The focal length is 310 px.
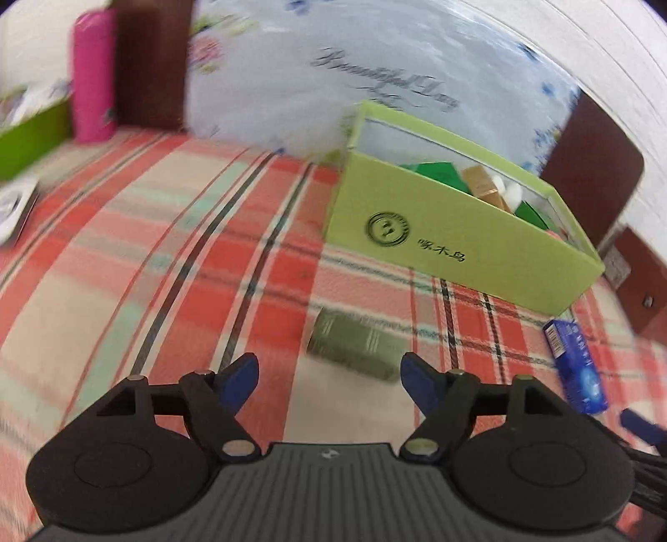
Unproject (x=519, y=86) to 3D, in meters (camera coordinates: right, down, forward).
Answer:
(0.228, -0.234, 0.263)

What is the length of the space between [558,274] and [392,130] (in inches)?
9.25

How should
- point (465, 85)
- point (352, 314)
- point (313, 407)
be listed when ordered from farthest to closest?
point (465, 85) > point (352, 314) > point (313, 407)

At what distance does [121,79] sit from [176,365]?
41.4cm

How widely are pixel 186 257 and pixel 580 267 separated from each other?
34.3 centimetres

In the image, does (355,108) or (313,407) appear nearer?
(313,407)

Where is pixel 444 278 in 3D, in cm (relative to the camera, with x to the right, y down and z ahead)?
(10.4, -0.3, 26.7)

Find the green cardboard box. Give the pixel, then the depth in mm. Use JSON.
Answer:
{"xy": [459, 242], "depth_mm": 234}

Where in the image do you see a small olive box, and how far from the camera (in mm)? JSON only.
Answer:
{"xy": [354, 350], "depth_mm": 179}

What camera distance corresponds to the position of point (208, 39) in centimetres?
26.1

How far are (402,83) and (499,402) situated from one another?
1.103 ft

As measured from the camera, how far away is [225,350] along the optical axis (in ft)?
0.57

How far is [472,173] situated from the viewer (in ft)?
0.91

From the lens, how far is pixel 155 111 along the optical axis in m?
0.33

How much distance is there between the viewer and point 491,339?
0.23 metres

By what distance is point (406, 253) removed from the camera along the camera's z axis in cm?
25.3

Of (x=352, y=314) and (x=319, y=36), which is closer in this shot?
(x=352, y=314)

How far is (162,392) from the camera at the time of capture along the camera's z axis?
83mm

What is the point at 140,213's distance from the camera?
8.95 inches
